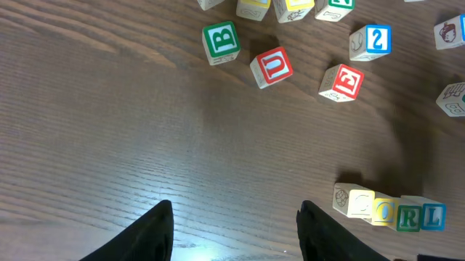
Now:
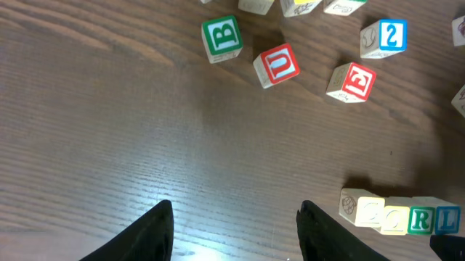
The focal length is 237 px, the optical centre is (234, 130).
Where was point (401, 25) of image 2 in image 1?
[386, 29]
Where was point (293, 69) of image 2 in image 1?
[287, 70]
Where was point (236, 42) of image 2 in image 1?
[234, 45]
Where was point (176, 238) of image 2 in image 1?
[177, 230]
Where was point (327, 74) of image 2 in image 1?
[319, 75]
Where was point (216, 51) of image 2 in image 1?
[216, 53]
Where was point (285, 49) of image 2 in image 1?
[280, 52]
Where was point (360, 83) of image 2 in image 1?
[349, 82]
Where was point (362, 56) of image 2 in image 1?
[351, 58]
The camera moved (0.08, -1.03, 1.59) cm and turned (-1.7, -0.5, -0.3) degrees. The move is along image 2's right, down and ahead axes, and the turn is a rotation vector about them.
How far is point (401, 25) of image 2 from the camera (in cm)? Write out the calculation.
Match in image 1: (386, 29)
Lens distortion: small
Corrected for the turn = (386, 29) rotated by (1.7, 0.5, 0.3) degrees = (392, 21)
Parallax in x = 392 - 401 = -9 px, too small to triangulate
Estimated depth ≈ 23.0 cm
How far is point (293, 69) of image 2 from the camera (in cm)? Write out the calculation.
Match in image 1: (287, 70)
Lens distortion: small
Corrected for the turn = (287, 70) rotated by (1.7, 0.5, 0.3) degrees = (290, 63)
Parallax in y = 63 - 69 = -6 px, too small to triangulate
Estimated depth ≈ 21.7 cm
